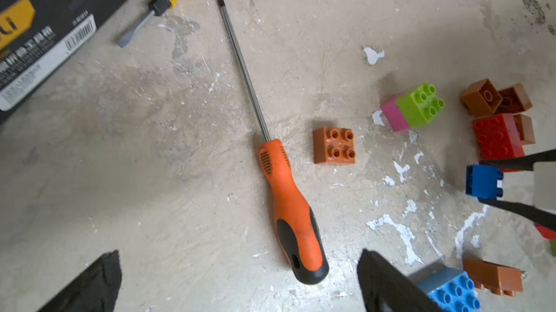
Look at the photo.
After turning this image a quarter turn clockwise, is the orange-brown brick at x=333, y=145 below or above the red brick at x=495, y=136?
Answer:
Above.
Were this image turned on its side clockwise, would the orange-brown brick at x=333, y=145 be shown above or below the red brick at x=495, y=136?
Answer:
Above.
